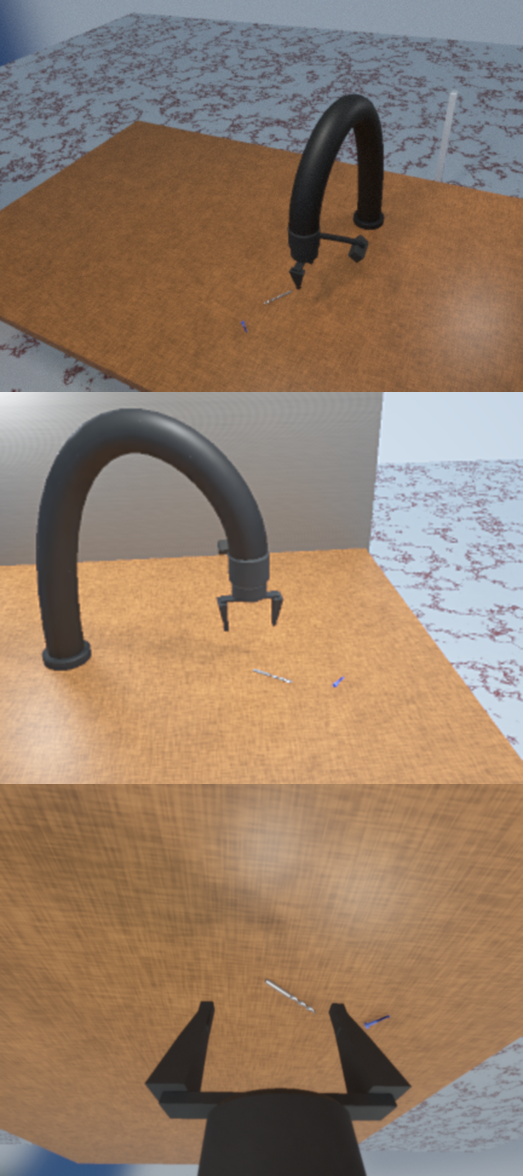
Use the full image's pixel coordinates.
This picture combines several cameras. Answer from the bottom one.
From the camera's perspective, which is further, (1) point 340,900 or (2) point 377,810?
(1) point 340,900

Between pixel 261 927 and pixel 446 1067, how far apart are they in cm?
40.5

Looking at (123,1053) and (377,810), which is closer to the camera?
(377,810)

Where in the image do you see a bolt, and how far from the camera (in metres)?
[375, 1021], 0.273 metres

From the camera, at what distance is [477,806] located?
138 millimetres

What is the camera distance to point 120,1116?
50.7 centimetres

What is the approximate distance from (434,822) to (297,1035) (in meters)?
0.249

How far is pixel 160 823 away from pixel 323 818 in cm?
10.8

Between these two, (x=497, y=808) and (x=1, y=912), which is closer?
(x=497, y=808)

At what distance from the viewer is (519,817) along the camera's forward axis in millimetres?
142

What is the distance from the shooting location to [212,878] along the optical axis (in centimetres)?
16.5

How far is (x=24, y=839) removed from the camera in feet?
0.486

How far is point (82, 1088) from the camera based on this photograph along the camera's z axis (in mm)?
410

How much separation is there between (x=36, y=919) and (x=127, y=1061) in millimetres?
245

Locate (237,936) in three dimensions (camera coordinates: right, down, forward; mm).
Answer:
(-22, -40, 198)

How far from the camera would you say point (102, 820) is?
0.141 metres

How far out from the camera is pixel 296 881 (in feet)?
0.548

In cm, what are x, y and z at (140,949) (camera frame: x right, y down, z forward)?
(-11.6, -2.9, 20.7)
